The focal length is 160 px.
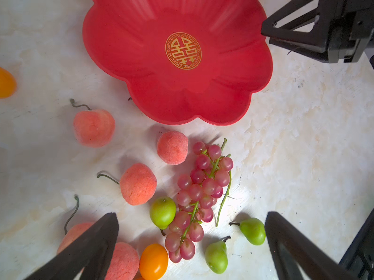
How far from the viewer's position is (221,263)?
20.2 centimetres

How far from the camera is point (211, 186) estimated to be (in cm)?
19.2

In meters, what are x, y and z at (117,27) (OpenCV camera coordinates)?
(-0.094, -0.142, 0.207)

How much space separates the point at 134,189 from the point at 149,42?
0.196m

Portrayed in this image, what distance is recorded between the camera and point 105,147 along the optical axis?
0.665 feet

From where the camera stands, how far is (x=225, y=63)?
25.0 cm

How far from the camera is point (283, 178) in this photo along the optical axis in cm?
27.4

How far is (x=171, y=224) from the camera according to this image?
0.202 meters

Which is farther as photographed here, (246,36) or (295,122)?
(295,122)

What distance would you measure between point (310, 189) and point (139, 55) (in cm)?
36.1

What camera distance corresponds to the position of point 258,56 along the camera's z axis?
222mm

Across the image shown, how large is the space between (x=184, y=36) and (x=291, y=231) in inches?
10.47

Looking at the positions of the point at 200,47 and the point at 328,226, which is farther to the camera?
the point at 328,226

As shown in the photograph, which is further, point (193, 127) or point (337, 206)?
point (337, 206)

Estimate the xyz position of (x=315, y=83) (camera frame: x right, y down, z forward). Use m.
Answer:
(0.272, -0.112, 0.322)

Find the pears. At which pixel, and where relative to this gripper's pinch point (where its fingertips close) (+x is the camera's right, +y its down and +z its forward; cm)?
[253,230], offset (9.2, 7.1, 12.6)

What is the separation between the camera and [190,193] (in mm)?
195

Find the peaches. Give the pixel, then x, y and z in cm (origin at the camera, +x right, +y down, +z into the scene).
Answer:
[138,184], at (-5.2, 4.4, 17.1)

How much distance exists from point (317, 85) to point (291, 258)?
14.57 inches
